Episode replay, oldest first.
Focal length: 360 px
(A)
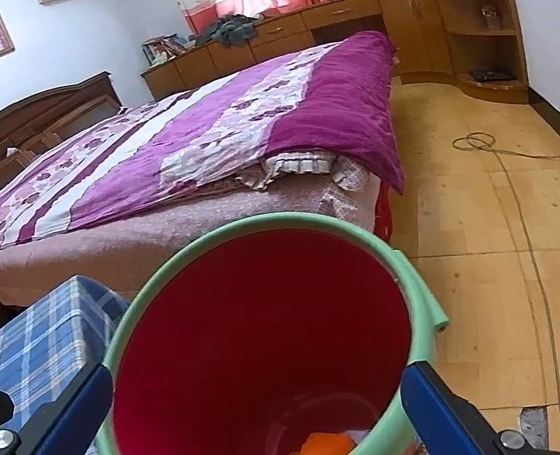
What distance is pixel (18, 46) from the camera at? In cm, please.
Roughly 190.4cm from the viewpoint.
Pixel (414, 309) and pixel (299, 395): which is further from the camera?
Probably pixel (299, 395).
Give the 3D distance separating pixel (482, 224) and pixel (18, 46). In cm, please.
That's roughly 310.1cm.
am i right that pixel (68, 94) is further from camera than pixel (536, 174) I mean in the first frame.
yep
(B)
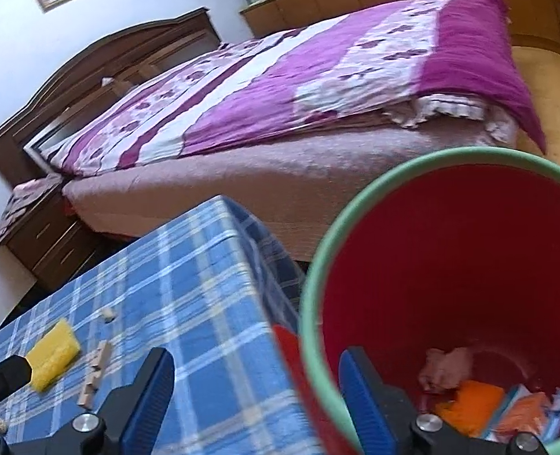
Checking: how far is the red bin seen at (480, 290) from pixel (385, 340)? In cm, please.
approx 11.4cm
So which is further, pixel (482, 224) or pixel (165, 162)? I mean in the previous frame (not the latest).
Pixel (482, 224), I'd say.
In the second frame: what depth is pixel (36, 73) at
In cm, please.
169.0cm.
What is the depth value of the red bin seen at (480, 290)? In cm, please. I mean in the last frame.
Approximately 32.1cm.
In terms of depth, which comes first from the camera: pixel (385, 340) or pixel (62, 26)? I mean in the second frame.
Pretty sure it's pixel (385, 340).
